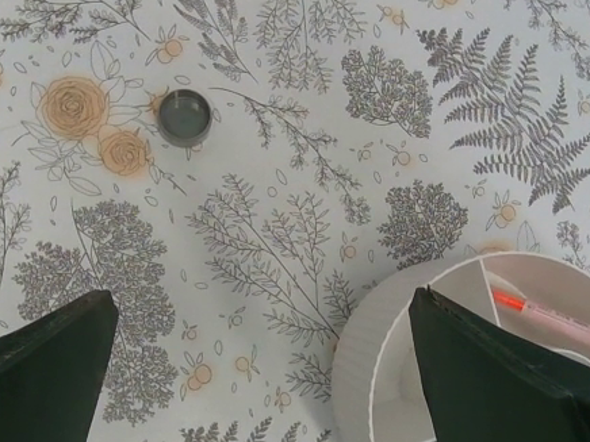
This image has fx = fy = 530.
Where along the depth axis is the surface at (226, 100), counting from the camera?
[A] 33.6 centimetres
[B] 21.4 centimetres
[A] 33.6 centimetres
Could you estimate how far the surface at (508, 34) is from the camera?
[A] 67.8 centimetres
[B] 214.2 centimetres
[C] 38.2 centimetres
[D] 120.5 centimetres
[C] 38.2 centimetres
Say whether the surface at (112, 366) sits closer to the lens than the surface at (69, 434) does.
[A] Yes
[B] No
[B] No
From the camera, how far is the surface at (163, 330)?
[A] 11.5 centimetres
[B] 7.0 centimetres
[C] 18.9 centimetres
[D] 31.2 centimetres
[D] 31.2 centimetres
